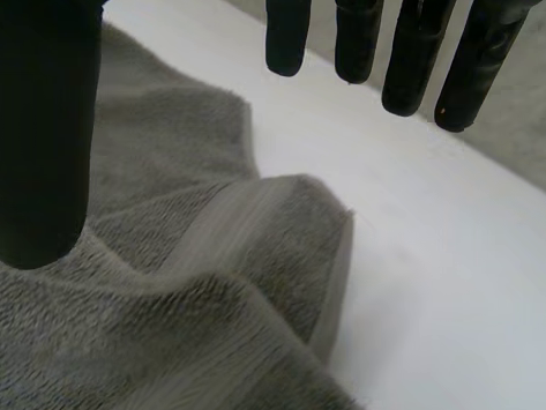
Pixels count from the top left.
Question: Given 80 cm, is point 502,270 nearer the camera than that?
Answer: yes

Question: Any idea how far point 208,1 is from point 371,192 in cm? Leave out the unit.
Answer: 54

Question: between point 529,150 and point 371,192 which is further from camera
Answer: point 529,150

